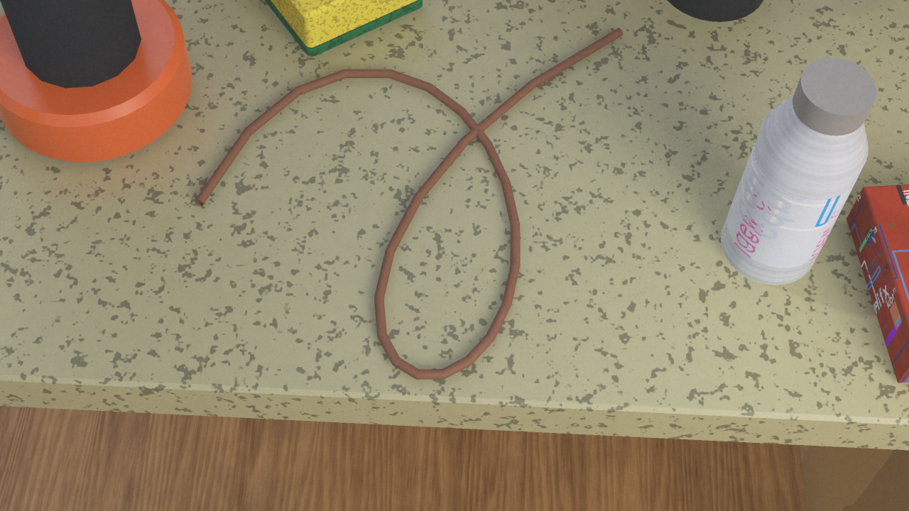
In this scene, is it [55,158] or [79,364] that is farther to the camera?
[55,158]

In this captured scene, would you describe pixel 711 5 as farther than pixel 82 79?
Yes

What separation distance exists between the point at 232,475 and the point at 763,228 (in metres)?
0.871

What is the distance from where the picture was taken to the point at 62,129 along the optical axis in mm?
582

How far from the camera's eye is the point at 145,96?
0.589m

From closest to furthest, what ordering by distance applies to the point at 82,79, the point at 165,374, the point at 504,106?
the point at 165,374, the point at 82,79, the point at 504,106

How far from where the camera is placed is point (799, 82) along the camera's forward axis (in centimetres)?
49.9

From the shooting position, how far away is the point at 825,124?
495 mm

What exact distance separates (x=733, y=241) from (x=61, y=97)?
1.050 ft

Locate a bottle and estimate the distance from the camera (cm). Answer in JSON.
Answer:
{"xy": [799, 173], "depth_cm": 51.4}

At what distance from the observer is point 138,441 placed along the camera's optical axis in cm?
132.0

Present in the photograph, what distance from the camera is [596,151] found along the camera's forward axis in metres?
0.621

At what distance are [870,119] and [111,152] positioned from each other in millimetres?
380

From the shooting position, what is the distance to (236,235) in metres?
0.587

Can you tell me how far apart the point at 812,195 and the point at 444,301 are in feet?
0.552

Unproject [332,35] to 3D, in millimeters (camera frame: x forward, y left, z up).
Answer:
(643, 63, 113)

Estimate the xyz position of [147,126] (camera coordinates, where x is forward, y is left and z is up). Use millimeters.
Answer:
(600, 148, 62)

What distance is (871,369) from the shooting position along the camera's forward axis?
0.559m
